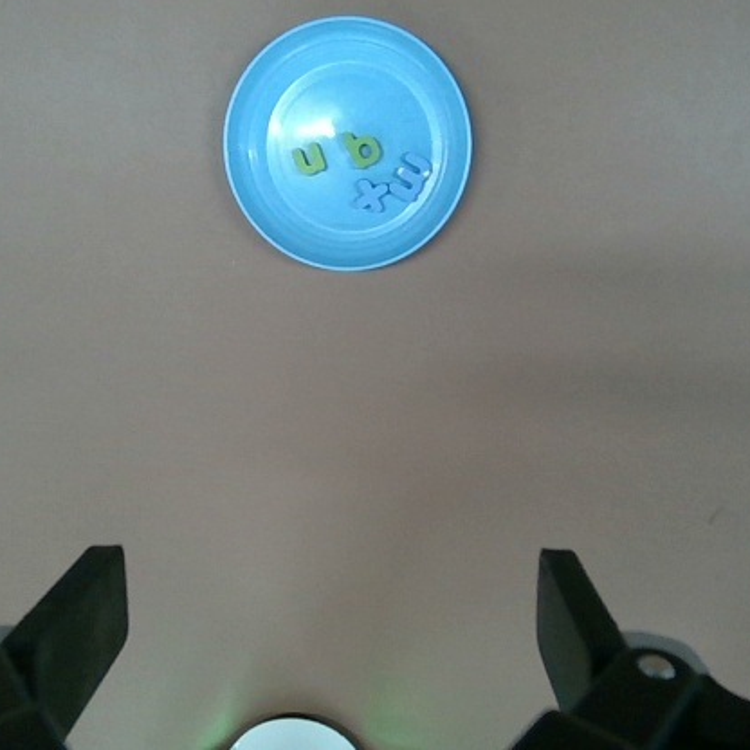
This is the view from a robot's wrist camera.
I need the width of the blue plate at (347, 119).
8 in.
